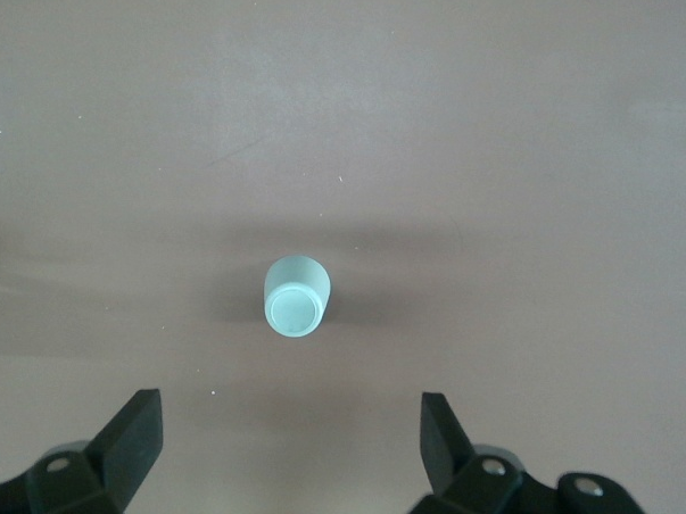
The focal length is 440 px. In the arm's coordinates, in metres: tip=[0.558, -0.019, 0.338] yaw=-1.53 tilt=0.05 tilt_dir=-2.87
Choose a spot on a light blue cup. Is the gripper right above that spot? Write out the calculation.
Light blue cup: at (297, 285)
Spot straight below the gripper: (309, 246)
Offset right in the image ≈ -0.011 m
Offset up in the image ≈ -0.025 m
Image right, in the arm's axes = (cos(yaw), sin(yaw)) = (cos(-1.53), sin(-1.53)) = (0.041, -0.999)
Image up, in the arm's axes = (-sin(yaw), cos(yaw)) = (0.999, 0.041)
Move = offset right × image right + offset up × image up = -0.011 × (0.041, -0.999) + (-0.025) × (0.999, 0.041) = (-0.025, 0.010) m
Target = tip + move = (0.558, -0.019) + (-0.025, 0.010) = (0.533, -0.009) m
Distance to move = √((-0.025)² + 0.010²) = 0.027 m
Lined up (within 0.02 m)? 0.027 ≥ 0.02, so no
